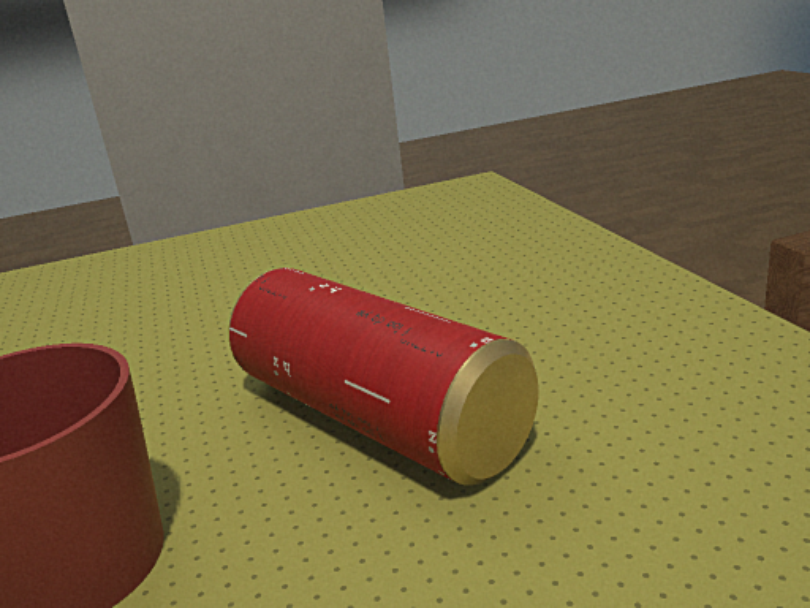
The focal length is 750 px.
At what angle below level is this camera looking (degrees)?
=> about 25°
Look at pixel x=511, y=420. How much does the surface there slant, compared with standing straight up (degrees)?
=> about 0°
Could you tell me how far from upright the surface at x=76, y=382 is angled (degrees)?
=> about 4°
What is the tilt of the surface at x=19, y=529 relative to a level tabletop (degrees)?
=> about 86°
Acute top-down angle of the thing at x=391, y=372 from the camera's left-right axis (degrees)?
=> about 45°
